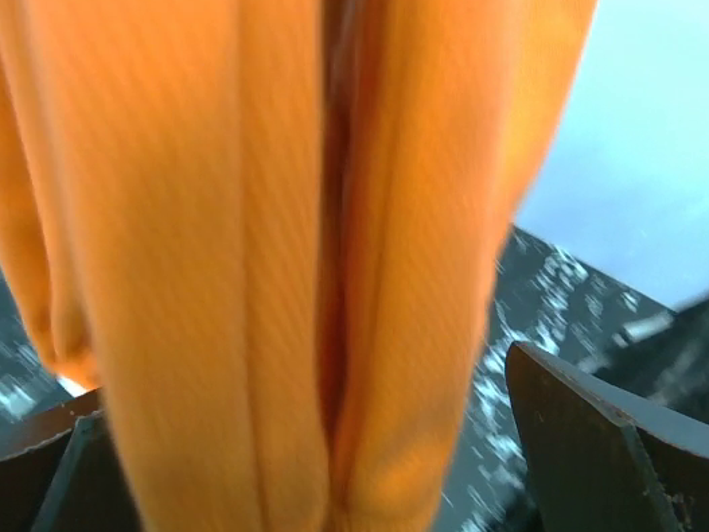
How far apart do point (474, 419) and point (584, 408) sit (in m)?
0.35

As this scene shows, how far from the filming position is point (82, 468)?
84 mm

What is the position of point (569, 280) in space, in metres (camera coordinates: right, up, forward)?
(0.250, -0.017, 0.608)

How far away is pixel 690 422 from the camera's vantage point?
0.09m

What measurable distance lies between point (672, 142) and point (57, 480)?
60.9cm

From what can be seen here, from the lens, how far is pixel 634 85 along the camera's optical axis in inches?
20.82

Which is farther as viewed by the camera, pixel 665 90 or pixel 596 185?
pixel 596 185

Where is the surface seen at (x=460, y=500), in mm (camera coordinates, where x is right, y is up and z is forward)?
(76, -167, 367)

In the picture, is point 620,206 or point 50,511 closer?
point 50,511

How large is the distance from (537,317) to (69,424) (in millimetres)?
514

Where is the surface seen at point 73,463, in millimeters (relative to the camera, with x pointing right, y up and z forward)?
(-44, -31, 82)

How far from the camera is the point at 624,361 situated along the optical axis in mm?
373

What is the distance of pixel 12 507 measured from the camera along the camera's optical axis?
6.8 centimetres

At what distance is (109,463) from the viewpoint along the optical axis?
9.3 cm

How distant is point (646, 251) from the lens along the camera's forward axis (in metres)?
0.60

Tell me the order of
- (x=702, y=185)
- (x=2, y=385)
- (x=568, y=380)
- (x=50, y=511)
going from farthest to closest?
(x=702, y=185), (x=2, y=385), (x=568, y=380), (x=50, y=511)

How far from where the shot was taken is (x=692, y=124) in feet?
1.70

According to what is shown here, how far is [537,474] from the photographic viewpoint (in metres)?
0.12

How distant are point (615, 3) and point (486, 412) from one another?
402 millimetres

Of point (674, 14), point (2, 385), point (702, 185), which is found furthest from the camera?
point (702, 185)

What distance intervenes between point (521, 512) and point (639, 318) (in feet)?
1.04

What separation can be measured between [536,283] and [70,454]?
563mm

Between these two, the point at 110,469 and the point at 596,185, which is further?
the point at 596,185
